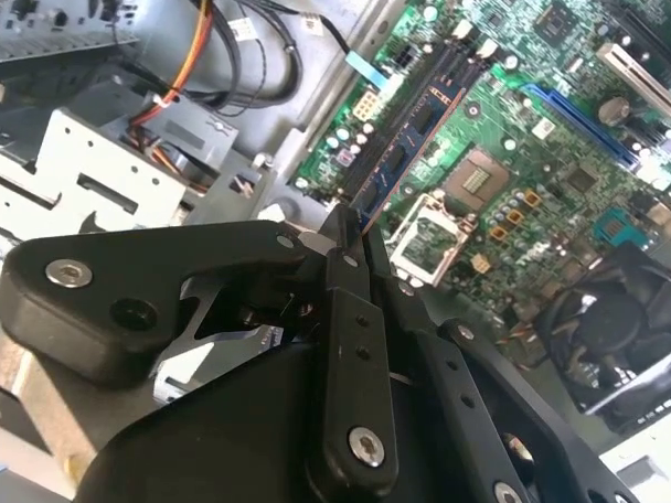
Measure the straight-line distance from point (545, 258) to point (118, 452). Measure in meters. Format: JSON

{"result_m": 0.381}

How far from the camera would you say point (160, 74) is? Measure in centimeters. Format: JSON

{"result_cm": 31.9}

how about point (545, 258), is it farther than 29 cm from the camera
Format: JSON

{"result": true}

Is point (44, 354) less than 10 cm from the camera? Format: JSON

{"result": true}

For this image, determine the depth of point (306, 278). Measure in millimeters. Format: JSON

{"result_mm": 113}

